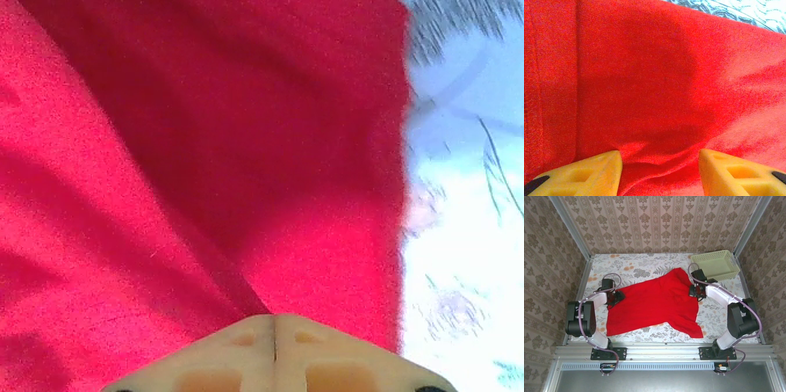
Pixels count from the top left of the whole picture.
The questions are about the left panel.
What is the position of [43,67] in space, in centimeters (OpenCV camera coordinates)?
(-7.0, -4.1, 14.2)

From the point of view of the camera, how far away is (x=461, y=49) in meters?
0.141

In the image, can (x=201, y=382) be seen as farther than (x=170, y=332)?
No

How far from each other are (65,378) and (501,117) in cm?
17.2

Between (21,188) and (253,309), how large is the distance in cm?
8.6

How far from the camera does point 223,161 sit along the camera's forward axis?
0.503ft

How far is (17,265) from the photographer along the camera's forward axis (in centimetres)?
15.8

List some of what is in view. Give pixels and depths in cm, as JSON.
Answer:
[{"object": "red cloth", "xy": [127, 118], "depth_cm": 15.3}]

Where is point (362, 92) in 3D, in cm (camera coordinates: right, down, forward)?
(3.3, -3.4, 14.5)

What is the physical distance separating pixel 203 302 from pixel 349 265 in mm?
49

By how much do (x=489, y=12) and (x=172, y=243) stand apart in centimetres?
12.5

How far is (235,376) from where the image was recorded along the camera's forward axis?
73 mm

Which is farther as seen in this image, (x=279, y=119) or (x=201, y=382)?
(x=279, y=119)

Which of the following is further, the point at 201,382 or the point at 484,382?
the point at 484,382

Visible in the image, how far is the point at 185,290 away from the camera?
0.485 ft

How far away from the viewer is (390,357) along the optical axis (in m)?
0.073

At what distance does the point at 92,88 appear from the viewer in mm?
152

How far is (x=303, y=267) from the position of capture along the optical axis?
153 mm
